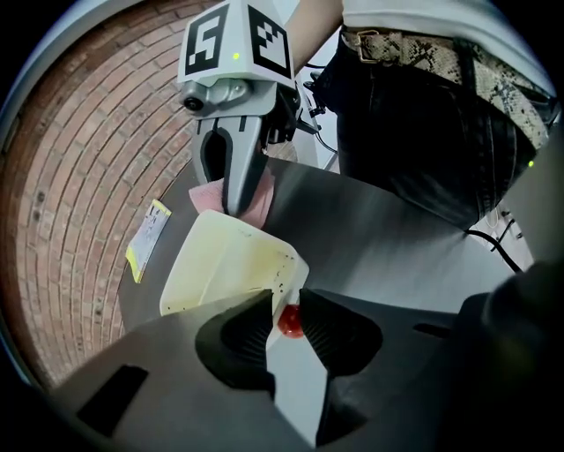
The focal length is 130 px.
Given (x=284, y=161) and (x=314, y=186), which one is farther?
(x=284, y=161)

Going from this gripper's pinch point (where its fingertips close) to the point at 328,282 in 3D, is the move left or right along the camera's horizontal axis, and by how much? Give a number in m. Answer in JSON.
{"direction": "right", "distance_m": 0.053}

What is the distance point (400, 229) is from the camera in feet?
0.514

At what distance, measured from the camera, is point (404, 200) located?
168 mm

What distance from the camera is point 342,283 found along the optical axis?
0.517 ft

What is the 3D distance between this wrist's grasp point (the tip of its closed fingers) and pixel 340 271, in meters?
0.089

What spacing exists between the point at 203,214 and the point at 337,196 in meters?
0.192

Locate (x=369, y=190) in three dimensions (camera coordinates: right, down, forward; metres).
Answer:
(0.144, -0.057, 0.193)

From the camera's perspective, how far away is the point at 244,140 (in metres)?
0.097

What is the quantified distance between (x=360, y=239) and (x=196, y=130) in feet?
0.806

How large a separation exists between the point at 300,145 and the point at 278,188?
0.746 meters

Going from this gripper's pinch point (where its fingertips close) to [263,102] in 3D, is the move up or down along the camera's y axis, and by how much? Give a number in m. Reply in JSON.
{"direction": "up", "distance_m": 0.143}

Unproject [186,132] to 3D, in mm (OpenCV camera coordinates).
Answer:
(-379, -360, 392)

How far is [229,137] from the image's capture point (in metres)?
0.100

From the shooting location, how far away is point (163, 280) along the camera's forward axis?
254 millimetres

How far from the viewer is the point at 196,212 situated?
302 millimetres

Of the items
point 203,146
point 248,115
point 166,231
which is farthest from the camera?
point 166,231

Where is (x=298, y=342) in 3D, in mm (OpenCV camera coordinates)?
(21, 159, 144)

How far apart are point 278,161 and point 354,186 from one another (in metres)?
0.169

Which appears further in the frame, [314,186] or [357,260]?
[314,186]

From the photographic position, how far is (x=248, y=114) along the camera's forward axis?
84mm

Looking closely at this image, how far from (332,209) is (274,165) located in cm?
16.2

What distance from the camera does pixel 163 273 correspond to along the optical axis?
26.3cm

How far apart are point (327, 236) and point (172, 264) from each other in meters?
0.354

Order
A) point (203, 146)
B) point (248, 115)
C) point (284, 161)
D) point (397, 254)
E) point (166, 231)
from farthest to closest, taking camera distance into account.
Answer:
point (166, 231) → point (284, 161) → point (397, 254) → point (203, 146) → point (248, 115)

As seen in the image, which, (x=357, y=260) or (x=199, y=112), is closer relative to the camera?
(x=199, y=112)

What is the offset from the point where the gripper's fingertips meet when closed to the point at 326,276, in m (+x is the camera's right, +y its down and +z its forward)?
(0.051, 0.017, 0.057)
